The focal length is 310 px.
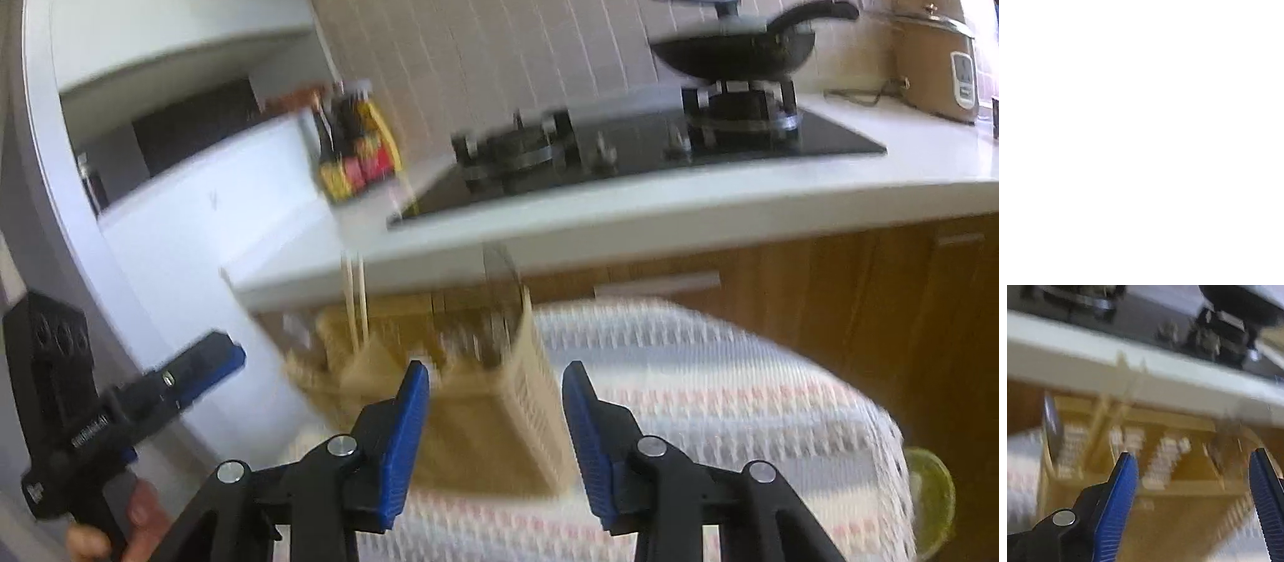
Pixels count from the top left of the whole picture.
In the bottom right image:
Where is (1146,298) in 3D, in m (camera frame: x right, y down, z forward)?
(-0.003, -0.355, 0.829)

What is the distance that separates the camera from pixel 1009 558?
0.074m

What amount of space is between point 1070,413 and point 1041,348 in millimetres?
165

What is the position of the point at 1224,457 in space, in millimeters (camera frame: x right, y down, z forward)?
(69, 31, 267)

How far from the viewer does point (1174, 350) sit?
52.0cm

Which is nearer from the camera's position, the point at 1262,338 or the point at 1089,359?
the point at 1089,359

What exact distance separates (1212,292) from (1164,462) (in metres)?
0.562

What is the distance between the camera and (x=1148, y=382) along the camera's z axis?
1.378 feet

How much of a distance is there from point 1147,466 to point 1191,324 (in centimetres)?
58.3

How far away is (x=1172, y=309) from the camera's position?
85.7 cm

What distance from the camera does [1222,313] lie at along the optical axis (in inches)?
30.55

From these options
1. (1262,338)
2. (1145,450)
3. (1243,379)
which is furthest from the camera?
(1262,338)

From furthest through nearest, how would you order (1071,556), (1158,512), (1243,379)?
(1243,379)
(1158,512)
(1071,556)

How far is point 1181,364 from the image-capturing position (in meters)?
0.485

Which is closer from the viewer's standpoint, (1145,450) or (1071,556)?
(1071,556)

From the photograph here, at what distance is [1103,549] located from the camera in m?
0.082

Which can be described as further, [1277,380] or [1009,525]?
[1277,380]

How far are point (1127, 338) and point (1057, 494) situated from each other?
354 mm

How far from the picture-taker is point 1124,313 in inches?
23.64

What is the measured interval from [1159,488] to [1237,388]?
0.358 m

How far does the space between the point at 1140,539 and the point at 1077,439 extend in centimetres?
9.1

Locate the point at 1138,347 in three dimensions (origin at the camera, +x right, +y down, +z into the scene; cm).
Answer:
(-1.2, -11.8, 46.9)

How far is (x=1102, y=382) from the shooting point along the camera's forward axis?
0.399m
